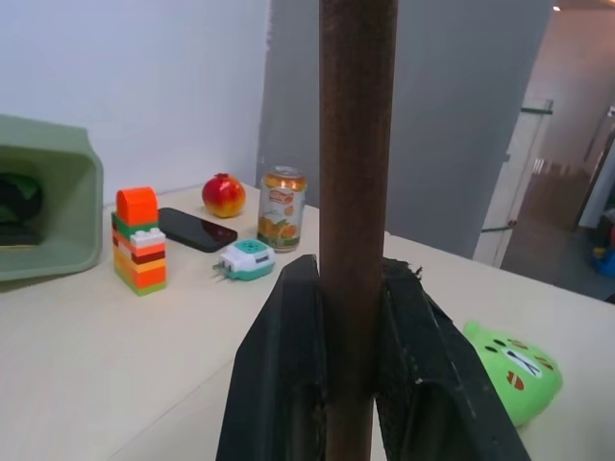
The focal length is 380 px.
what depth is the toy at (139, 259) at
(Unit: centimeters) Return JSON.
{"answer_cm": 38.6}

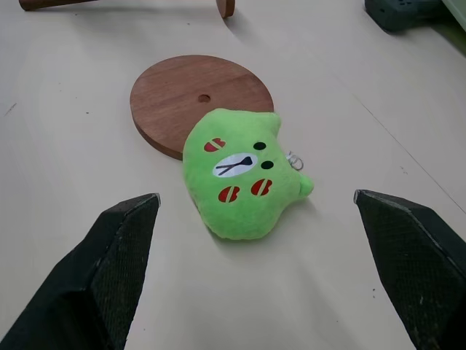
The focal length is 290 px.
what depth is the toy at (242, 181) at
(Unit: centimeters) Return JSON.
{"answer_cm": 19.8}

